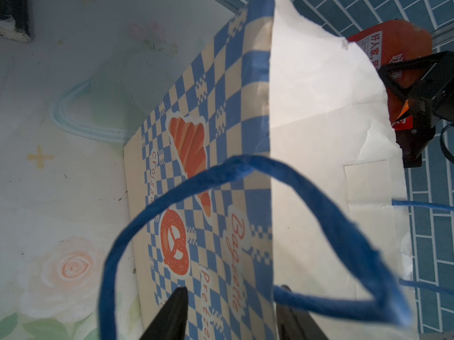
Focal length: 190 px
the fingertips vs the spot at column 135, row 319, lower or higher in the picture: higher
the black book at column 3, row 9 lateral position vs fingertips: 24cm to the left
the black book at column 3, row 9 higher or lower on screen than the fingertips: higher
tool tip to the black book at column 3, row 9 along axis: 20cm
